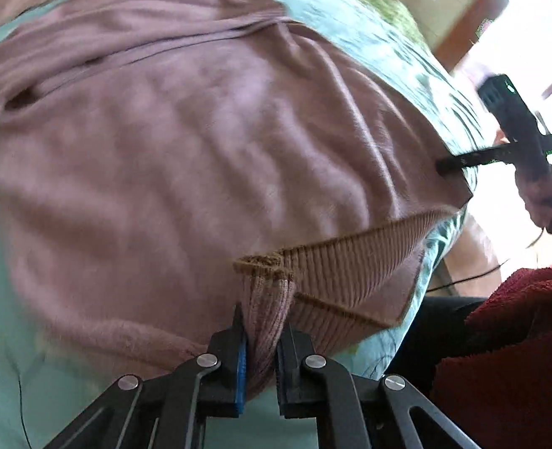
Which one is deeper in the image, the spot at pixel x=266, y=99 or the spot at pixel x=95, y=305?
spot at pixel x=266, y=99
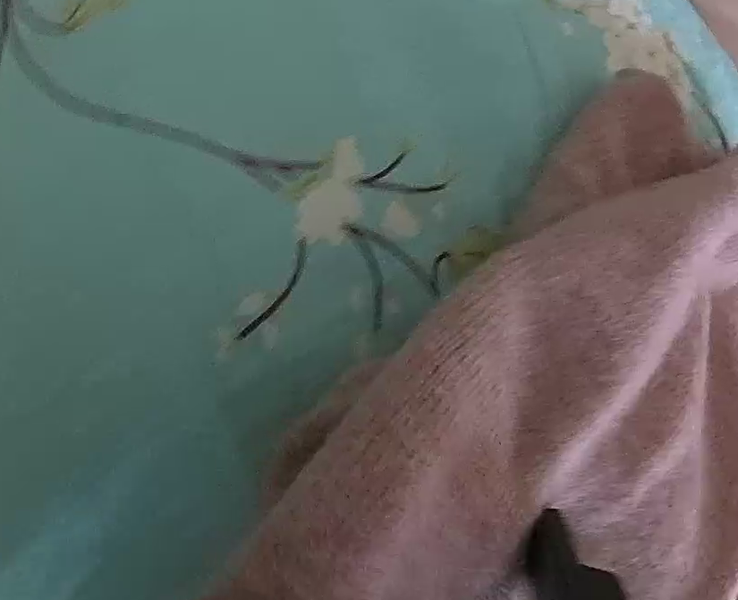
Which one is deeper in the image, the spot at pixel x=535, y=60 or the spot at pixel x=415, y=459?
spot at pixel x=535, y=60
